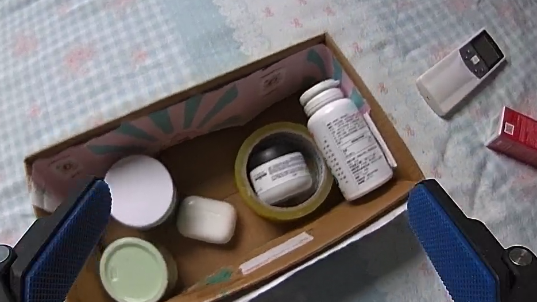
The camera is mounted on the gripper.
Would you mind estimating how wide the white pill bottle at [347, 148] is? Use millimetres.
53 mm
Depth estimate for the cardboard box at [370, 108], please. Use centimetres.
31.4 cm
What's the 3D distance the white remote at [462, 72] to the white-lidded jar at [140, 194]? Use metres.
0.422 m
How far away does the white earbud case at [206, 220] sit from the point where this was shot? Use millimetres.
343 mm
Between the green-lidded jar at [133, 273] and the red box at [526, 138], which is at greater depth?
The red box
